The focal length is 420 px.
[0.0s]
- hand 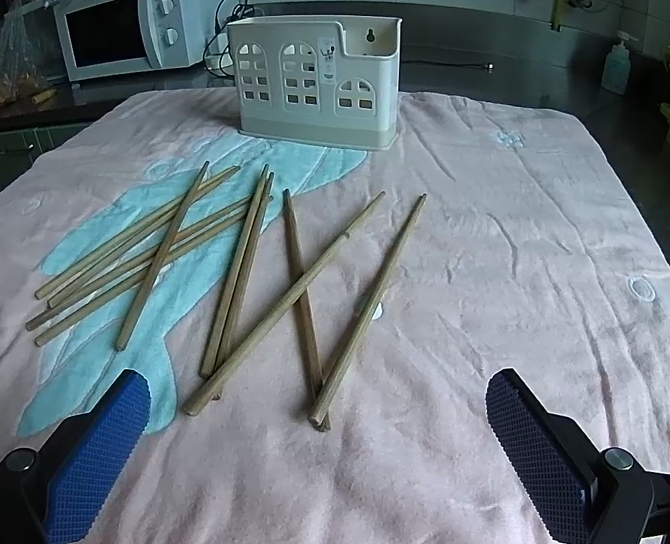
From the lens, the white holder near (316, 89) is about forty-two centimetres away.
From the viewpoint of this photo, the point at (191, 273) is thirty centimetres away.
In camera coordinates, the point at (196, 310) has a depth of twenty-seven centimetres.
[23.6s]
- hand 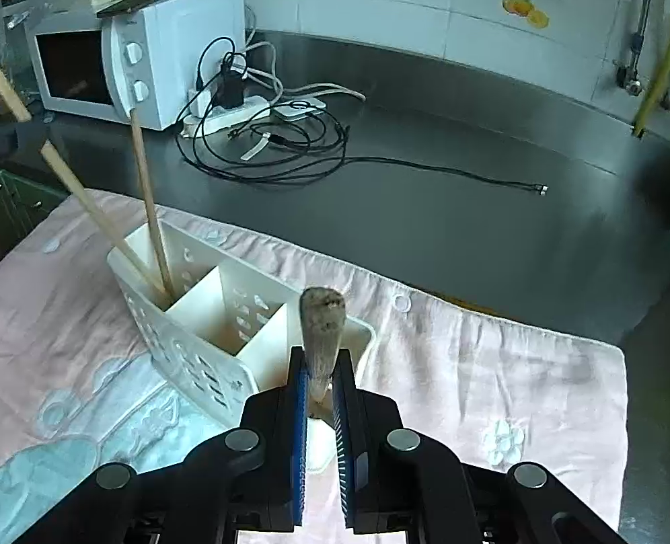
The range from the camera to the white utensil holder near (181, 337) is twenty-five centimetres.
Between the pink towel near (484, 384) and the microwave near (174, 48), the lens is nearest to the pink towel.
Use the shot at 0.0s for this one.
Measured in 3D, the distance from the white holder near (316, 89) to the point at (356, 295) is twenty-six centimetres.
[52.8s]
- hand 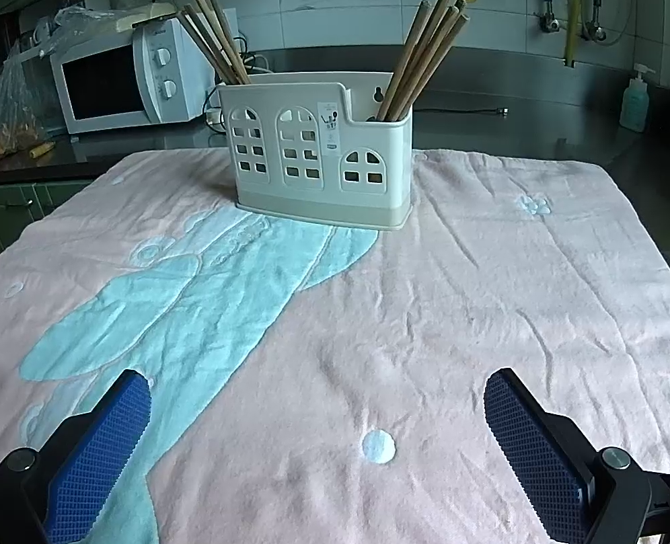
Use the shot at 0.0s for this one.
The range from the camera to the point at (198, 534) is sixteen centimetres.
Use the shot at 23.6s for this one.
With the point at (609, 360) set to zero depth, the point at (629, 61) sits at twenty centimetres.
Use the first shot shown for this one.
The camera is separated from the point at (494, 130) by forty-nine centimetres.
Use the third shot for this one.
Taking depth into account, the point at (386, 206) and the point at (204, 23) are twenty-five centimetres apart.
